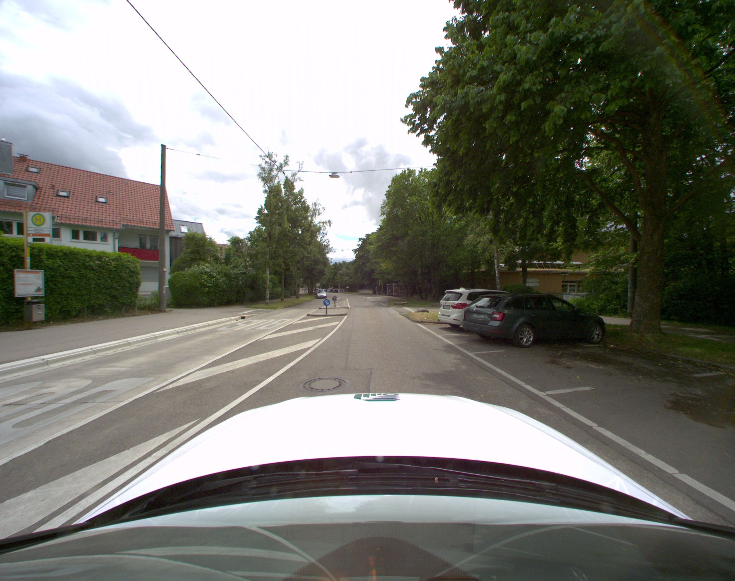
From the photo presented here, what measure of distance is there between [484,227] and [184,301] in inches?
794

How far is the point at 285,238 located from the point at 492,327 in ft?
86.0

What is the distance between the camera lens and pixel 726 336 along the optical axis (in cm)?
850

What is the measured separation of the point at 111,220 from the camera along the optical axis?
21.9 metres

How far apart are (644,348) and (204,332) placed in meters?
13.8

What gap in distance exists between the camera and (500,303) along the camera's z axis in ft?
24.7

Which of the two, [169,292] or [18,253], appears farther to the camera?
[169,292]

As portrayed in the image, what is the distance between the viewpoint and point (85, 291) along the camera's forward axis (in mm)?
11512

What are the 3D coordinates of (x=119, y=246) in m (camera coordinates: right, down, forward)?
(-21.45, -3.58, 23.29)

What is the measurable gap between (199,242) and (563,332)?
958 inches

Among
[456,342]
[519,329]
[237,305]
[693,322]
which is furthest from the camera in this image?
[237,305]

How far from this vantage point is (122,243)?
76.9 ft

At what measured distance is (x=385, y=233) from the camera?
3067cm

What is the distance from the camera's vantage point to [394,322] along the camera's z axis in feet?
42.6

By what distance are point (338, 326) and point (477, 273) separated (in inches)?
1104

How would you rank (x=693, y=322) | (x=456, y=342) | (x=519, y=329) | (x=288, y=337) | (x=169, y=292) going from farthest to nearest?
(x=169, y=292) → (x=693, y=322) → (x=288, y=337) → (x=456, y=342) → (x=519, y=329)

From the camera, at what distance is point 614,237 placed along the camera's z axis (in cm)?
1881

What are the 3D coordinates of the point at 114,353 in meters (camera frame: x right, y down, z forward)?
(-6.63, 1.62, 7.05)

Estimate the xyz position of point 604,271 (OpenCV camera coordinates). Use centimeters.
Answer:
(1558, -118, 1848)

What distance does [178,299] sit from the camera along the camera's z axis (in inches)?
728

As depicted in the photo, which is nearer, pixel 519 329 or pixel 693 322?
pixel 519 329

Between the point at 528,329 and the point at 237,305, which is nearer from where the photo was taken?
the point at 528,329

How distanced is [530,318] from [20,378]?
11018mm
